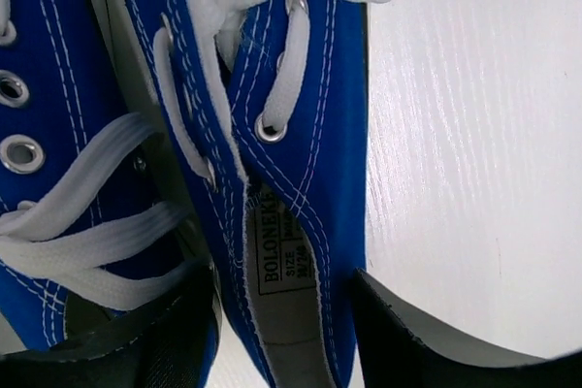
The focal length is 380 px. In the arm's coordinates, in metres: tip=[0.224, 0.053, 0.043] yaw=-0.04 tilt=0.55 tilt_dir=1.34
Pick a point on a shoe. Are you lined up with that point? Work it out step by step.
Shoe: at (260, 81)
Where the gripper would land: (275, 262)
Offset right in the picture ≈ -0.008 m
Offset up in the picture ≈ 0.071 m
Picture right, in the arm's axes = (cos(yaw), sin(yaw)) = (cos(-0.04), sin(-0.04)) = (0.999, -0.040)
Picture up, in the arm's axes = (-sin(yaw), cos(yaw)) = (0.040, 0.999)
Move = offset right × picture right + offset up × picture up = -0.008 × (0.999, -0.040) + 0.071 × (0.040, 0.999) = (-0.005, 0.071) m
Goal = tip + move = (0.224, 0.053) + (-0.005, 0.071) = (0.219, 0.124) m
Distance to move = √((-0.005)² + 0.071²) = 0.071 m
Lined up (within 0.02 m)? 0.071 ≥ 0.02, so no
